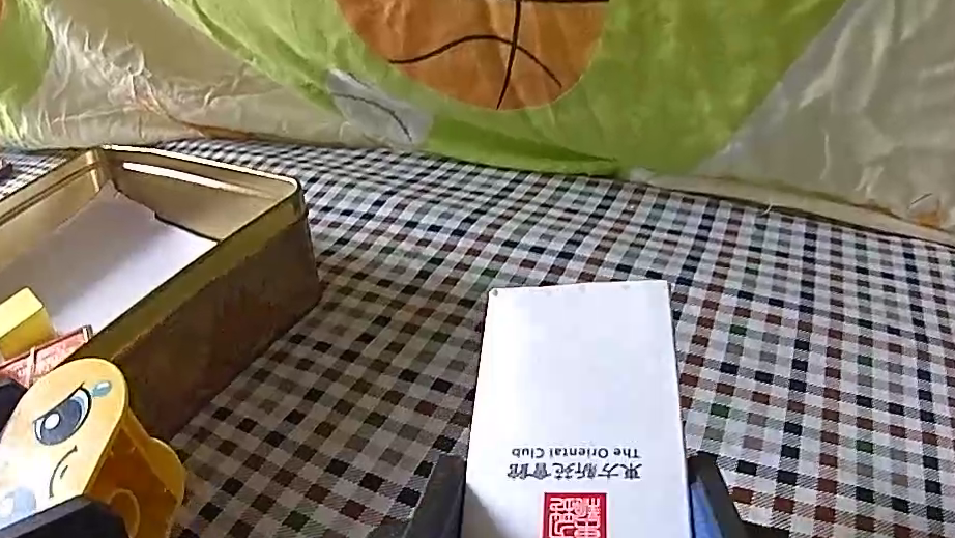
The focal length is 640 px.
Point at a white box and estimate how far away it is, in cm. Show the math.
Pixel: (577, 494)
Endpoints: (467, 471), (685, 469)
Apparent span = sqrt((685 - 467)**2 + (471 - 469)**2) = 218 px
True span ~ 3.9 cm
Distance from the camera = focal length * true span / apparent span = 640 * 3.9 / 218 = 11.4 cm
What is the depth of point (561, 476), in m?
0.11
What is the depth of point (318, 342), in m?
0.24
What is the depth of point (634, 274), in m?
0.28
